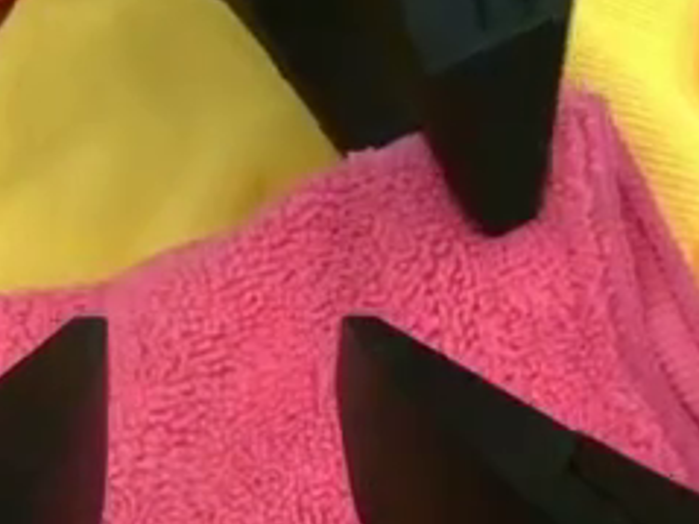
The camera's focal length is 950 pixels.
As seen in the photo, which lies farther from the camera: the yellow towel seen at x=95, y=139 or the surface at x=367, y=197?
The yellow towel seen at x=95, y=139.
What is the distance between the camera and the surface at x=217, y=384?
7in.
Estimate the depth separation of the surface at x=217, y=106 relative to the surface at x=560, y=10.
3in.
